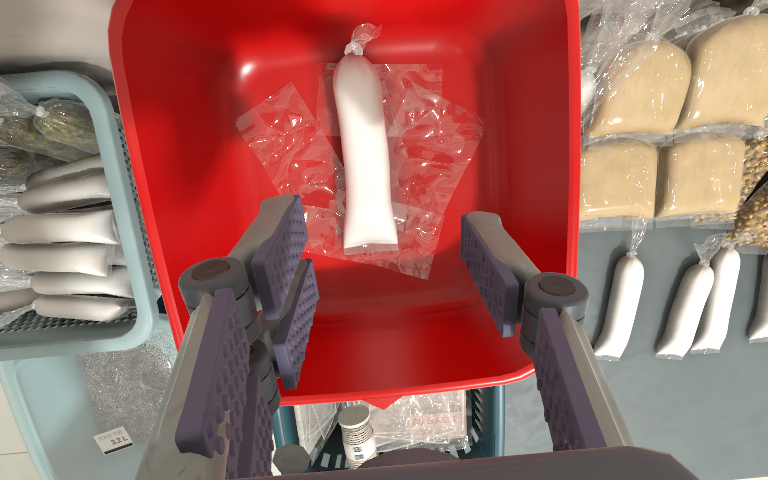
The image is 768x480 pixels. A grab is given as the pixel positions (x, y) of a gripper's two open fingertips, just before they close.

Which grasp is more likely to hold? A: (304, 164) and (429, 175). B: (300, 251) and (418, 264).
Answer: A

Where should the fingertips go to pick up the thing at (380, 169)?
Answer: [[325, 158], [407, 155]]

